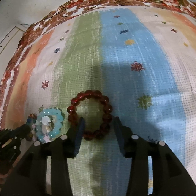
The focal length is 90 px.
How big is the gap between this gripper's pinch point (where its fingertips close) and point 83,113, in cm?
2.9

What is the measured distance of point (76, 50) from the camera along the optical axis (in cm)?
19.4

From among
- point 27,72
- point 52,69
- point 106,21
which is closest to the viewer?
point 52,69

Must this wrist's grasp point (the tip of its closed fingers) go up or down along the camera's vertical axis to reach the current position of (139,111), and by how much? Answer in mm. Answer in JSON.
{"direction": "up", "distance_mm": 18}

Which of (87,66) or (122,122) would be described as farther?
(87,66)

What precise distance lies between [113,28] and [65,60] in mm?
150

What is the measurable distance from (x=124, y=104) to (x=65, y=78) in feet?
0.397

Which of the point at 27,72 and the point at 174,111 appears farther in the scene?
the point at 27,72

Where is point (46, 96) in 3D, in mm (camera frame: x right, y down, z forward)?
(-105, -3, 171)

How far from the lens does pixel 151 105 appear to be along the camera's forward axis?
0.107 m

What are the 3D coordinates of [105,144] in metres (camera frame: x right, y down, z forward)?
(0.010, 0.061, 0.109)

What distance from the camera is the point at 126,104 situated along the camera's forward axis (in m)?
0.120

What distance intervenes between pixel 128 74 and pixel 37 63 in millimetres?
277

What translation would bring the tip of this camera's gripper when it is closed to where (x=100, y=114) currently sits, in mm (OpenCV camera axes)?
(0, -14, -2)

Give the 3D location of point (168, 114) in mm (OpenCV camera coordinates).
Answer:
(93, 22, 94)

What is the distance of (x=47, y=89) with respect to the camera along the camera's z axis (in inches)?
6.93

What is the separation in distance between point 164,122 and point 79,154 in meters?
0.123

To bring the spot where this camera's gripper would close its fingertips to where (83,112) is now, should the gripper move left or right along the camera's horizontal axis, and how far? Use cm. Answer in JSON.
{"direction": "left", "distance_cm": 2.5}

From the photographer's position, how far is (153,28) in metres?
0.152

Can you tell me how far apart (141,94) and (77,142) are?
0.100 meters

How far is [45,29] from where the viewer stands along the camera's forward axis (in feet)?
1.330

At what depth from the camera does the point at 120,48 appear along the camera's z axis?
6.12 inches

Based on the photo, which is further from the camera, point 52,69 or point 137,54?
point 52,69

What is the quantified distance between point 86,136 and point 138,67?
130 millimetres

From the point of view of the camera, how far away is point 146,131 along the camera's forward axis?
9.9 cm

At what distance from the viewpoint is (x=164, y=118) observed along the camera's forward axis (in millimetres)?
95

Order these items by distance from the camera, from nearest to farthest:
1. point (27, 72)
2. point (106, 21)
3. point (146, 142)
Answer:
point (146, 142) < point (106, 21) < point (27, 72)
